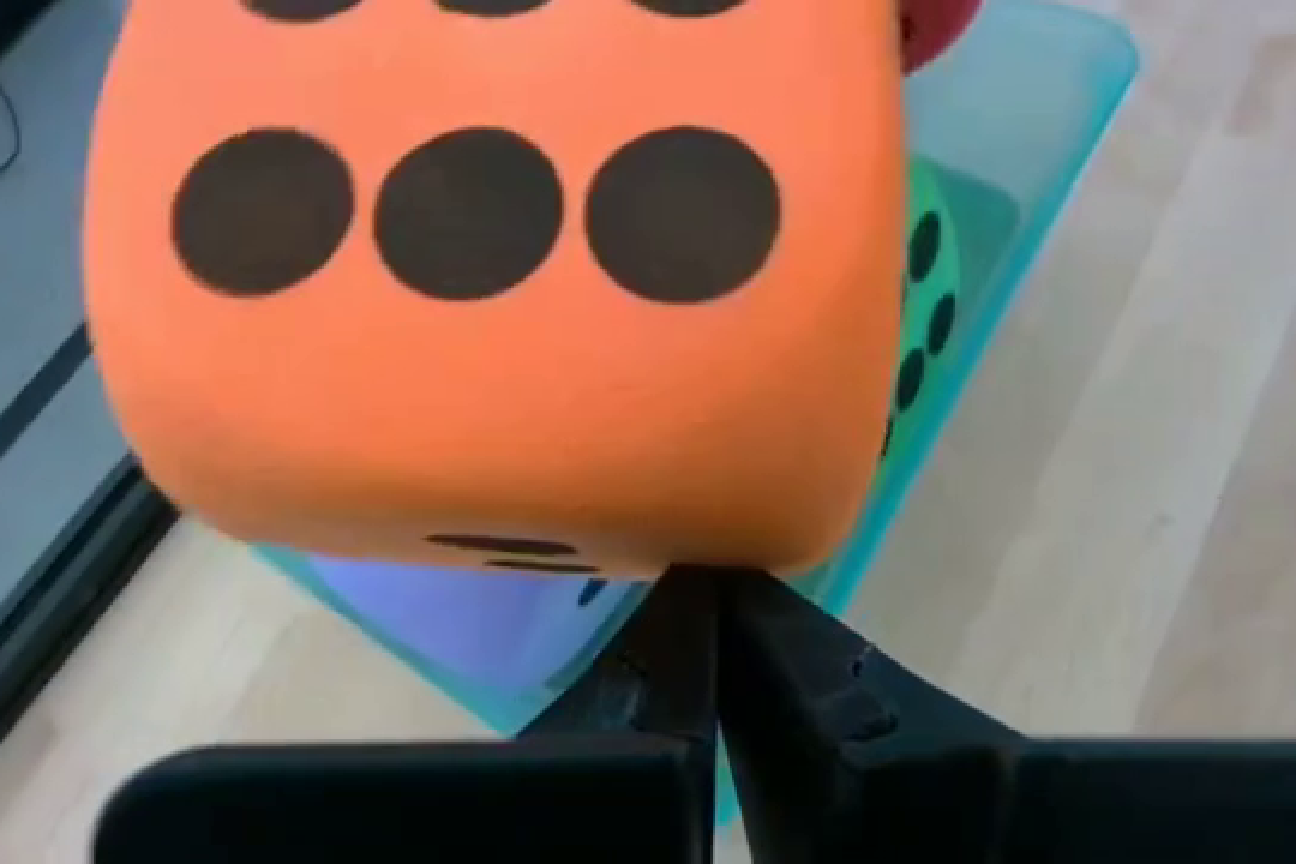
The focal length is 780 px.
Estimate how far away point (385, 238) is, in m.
0.079
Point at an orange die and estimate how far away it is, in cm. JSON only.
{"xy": [495, 229], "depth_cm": 7.9}
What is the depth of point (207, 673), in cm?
26.0
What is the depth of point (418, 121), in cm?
8.0
